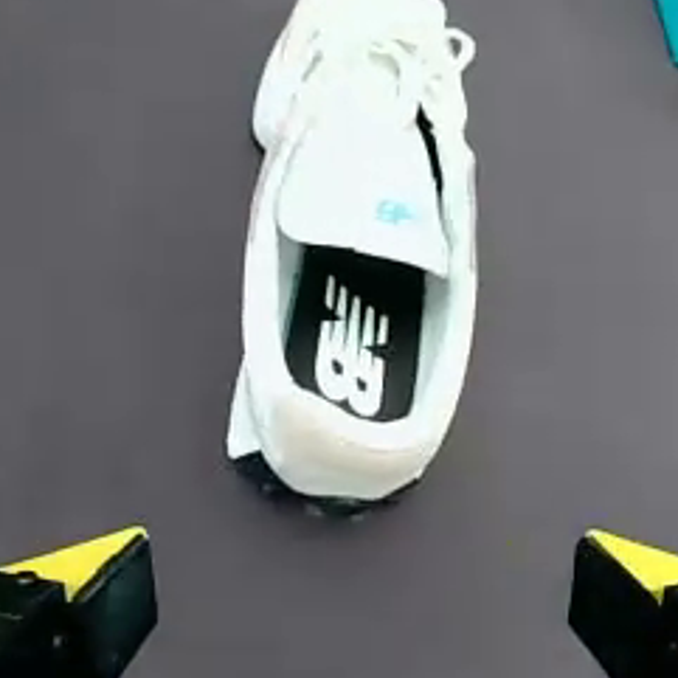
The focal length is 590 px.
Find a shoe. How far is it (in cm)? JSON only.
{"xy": [361, 240], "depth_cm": 20.6}
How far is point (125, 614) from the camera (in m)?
0.100
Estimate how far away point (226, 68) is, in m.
0.319
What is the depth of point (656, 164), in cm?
36.0
